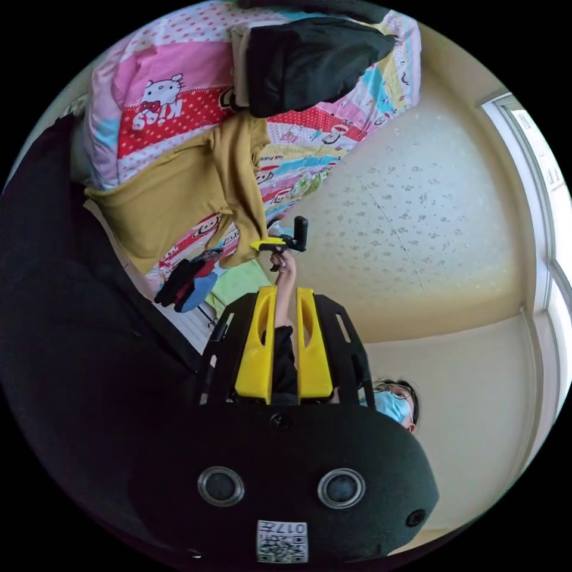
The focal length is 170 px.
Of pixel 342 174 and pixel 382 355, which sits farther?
pixel 382 355

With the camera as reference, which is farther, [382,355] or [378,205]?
[382,355]

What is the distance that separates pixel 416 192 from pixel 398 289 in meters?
1.277

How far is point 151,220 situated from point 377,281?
2443 mm

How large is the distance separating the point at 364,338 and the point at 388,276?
1.365m

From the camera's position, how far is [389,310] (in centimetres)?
230.3

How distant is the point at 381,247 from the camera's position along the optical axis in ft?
6.086

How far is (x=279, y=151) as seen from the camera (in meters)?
0.721

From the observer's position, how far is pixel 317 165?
1.270 meters

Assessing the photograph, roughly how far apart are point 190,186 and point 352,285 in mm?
2361

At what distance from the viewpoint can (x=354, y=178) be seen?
1.521 metres

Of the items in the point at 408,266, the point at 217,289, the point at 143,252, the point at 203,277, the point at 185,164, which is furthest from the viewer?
the point at 217,289

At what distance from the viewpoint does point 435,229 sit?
52.87 inches

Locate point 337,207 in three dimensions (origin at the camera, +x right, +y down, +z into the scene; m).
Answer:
(0.586, -1.020, 1.848)

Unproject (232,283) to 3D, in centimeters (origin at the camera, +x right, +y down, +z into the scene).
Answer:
(-99.7, -15.4, 288.4)

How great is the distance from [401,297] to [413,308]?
0.279 m

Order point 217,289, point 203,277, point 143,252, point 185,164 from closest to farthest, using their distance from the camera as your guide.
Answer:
point 185,164
point 143,252
point 203,277
point 217,289

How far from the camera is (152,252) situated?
0.645 m

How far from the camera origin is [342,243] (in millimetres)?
2122

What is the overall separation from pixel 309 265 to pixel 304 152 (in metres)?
1.855

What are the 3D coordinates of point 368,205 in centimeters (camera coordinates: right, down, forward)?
(89.5, -97.0, 163.8)

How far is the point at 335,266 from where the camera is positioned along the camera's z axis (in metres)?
2.407

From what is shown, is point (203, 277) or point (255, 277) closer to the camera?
point (203, 277)
